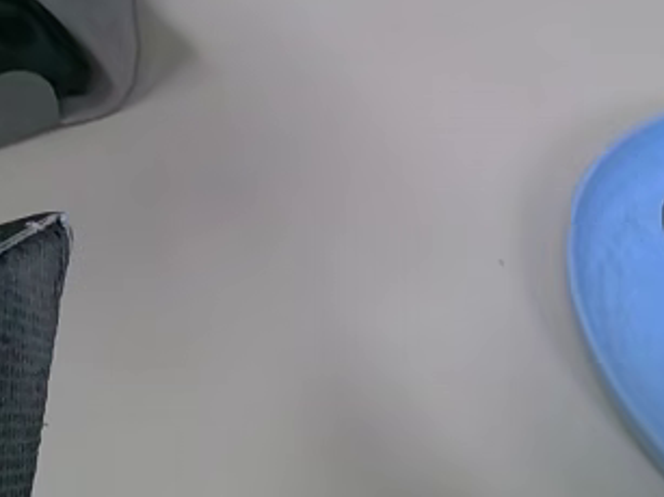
Distance, point [96, 72] to point [94, 24], in inches?

1.4 inches

Please report the distance between the lens and point [94, 24]. (in inches)

13.8 inches

What distance separates point [35, 247] from the camera, in inches?

3.5 inches

